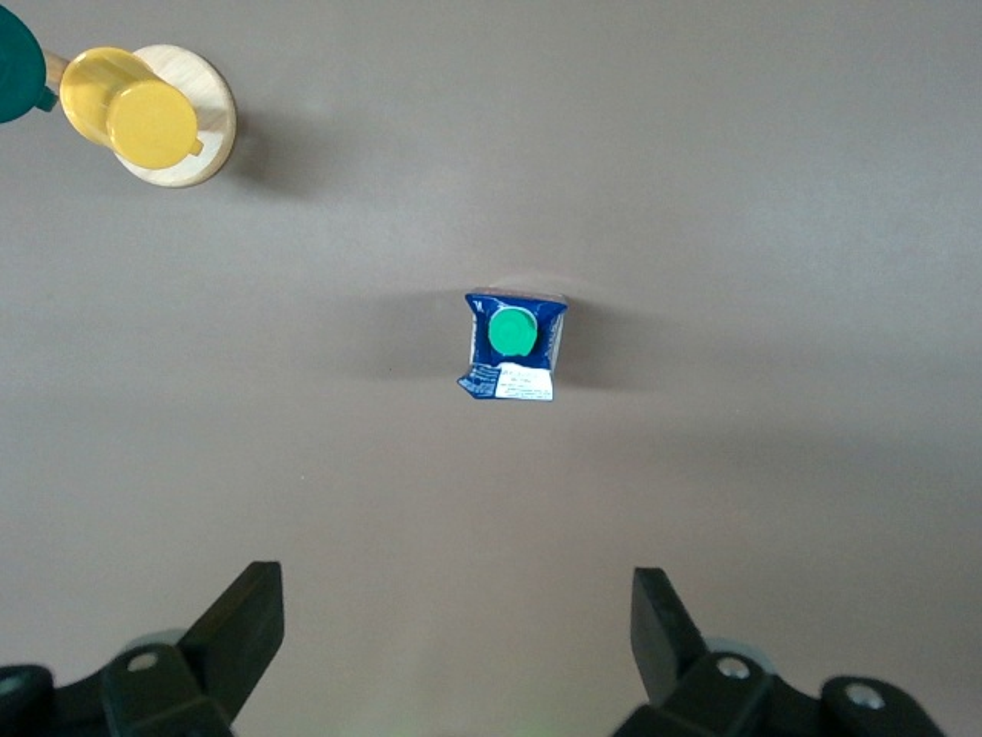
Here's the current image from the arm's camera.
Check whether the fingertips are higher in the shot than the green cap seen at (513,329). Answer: no
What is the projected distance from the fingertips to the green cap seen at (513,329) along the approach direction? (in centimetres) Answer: 23.6 centimetres
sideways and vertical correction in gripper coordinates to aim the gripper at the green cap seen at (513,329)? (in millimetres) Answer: 21 millimetres to the right, then 72 millimetres up
